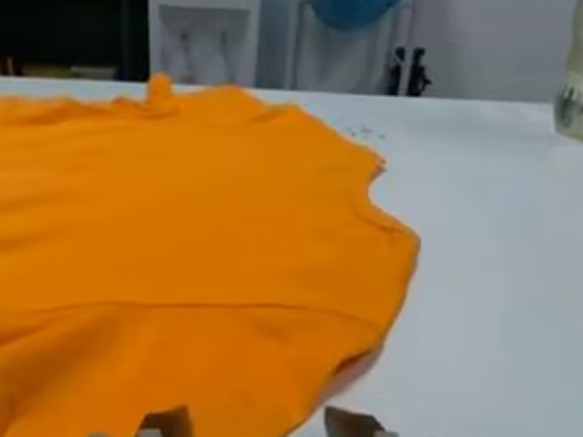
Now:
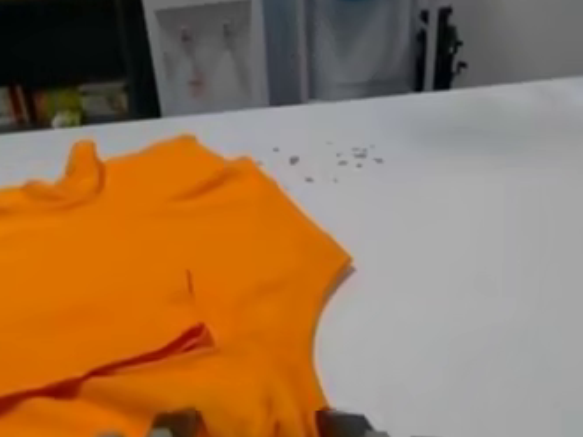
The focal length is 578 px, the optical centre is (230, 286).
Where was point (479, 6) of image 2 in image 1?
[449, 52]
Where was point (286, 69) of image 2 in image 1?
[271, 80]
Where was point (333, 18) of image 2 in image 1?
[318, 42]
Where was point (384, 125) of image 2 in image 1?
[382, 115]
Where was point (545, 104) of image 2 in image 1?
[509, 118]
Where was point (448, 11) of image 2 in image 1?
[421, 52]
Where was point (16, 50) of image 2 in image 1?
[12, 23]
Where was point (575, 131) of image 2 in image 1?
[532, 138]
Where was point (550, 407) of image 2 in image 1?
[512, 284]
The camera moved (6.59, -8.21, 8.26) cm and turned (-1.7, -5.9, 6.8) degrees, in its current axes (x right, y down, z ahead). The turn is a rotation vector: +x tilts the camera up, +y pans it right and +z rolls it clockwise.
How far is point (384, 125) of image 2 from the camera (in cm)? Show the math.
Match in image 1: (382, 115)
Lens distortion: small
Without the rotation = (382, 115) rotated by (1.7, 5.9, -6.8) degrees = (426, 69)
Parallax in y = 69 - 125 = -56 px
Pixels from centre = 69 - 286 = -217 px
Depth = (focal length * move down - pixels from centre * move ahead) / parallax = (578 * (-8.21) - (-217) * 8.26) / (-56) = (-4745.38 - (-1792.42)) / (-56) = -2952.96 / (-56) = 52.7 cm
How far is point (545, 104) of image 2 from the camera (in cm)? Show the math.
Match in image 1: (509, 118)
Lens distortion: small
Without the rotation = (509, 118) rotated by (1.7, 5.9, -6.8) degrees = (565, 51)
Parallax in y = 51 - 104 = -53 px
Pixels from centre = 51 - 286 = -235 px
Depth = (focal length * move down - pixels from centre * move ahead) / parallax = (578 * (-8.21) - (-235) * 8.26) / (-53) = (-4745.38 - (-1941.1)) / (-53) = -2804.28 / (-53) = 52.9 cm
